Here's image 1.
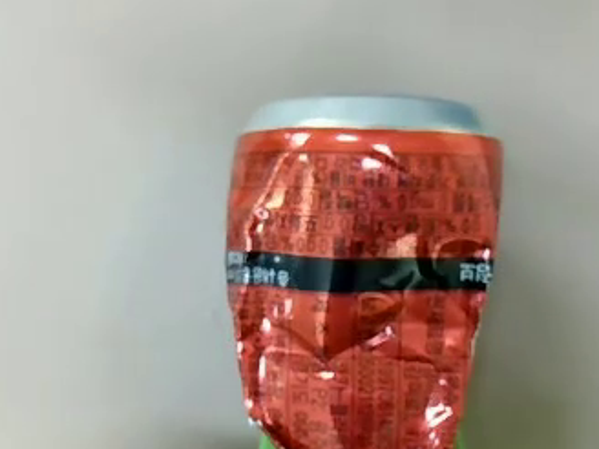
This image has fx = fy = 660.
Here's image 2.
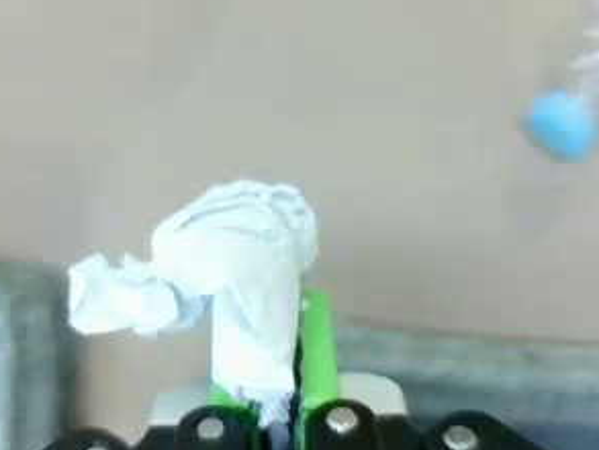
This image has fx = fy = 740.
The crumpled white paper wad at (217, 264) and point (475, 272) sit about twenty-four centimetres from each other.
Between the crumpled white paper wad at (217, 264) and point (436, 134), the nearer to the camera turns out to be the crumpled white paper wad at (217, 264).
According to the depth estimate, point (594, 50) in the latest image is thirty-three centimetres from the camera.
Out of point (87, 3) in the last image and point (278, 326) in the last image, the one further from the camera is point (87, 3) in the last image.
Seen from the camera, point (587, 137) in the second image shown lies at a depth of thirty-two centimetres.
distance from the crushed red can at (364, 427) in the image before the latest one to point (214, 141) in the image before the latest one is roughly eight centimetres
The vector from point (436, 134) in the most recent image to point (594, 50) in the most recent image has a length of nine centimetres.
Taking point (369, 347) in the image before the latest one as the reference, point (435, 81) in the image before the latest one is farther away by five centimetres.
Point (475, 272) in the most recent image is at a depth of thirty-five centimetres.
